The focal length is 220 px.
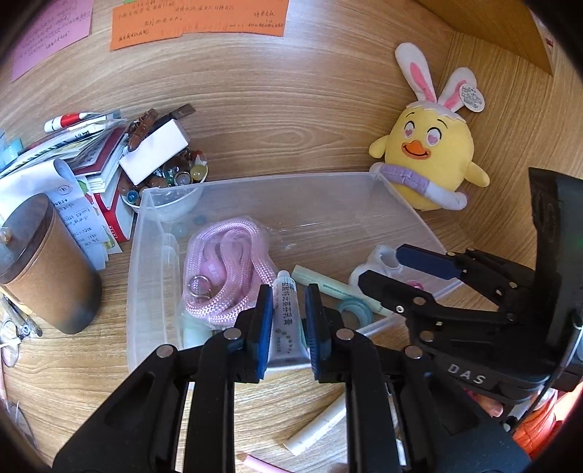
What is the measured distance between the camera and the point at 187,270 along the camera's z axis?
162mm

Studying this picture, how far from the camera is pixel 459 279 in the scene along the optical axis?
14.1cm

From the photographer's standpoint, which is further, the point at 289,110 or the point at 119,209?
the point at 289,110

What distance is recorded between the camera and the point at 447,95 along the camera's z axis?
0.245m

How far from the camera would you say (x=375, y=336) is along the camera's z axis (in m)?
0.190

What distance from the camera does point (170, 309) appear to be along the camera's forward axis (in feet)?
0.554

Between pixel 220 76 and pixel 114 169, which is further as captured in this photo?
pixel 220 76

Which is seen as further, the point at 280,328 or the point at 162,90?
the point at 162,90

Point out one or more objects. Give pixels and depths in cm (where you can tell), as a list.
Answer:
- white ointment tube (286, 317): 11.0 cm
- pink cord (226, 269)

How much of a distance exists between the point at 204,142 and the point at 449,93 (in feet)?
1.298

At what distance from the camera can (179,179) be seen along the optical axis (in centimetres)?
21.3

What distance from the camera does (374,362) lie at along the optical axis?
0.061 metres

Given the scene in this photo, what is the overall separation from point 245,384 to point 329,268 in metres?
0.147

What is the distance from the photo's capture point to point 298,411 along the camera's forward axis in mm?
137

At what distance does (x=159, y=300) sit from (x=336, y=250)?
7.60 inches

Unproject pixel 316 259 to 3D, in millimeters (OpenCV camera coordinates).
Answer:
(28, 28, 243)

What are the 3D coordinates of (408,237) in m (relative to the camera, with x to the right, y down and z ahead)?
(0.128, 0.002, 0.220)

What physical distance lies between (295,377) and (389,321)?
3.64 inches
